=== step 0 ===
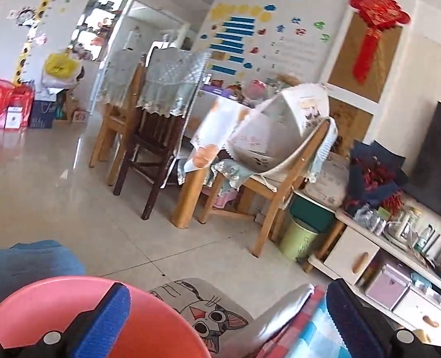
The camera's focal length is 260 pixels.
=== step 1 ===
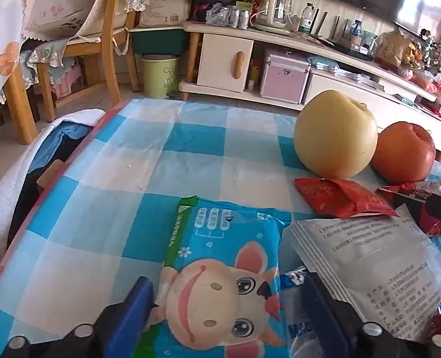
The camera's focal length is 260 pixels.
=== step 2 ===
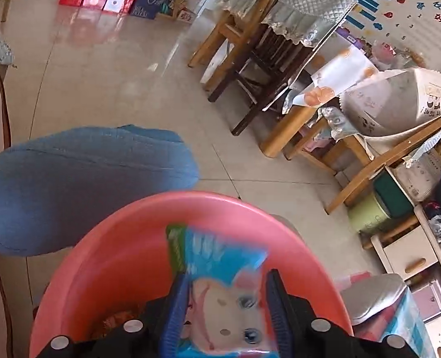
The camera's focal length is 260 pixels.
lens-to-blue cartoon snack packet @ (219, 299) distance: 0.10 m
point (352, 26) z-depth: 1.71 m
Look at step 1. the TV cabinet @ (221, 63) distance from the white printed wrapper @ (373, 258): 1.24 m
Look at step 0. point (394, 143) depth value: 1.44 m
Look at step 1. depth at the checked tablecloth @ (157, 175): 0.20 m
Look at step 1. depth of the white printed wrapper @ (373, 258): 0.11 m
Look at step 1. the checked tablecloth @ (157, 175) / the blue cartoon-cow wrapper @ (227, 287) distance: 0.12 m
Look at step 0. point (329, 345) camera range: 0.31 m
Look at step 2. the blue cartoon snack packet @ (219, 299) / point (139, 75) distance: 1.51 m
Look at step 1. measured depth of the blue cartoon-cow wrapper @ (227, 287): 0.11 m
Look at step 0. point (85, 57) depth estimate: 2.71 m
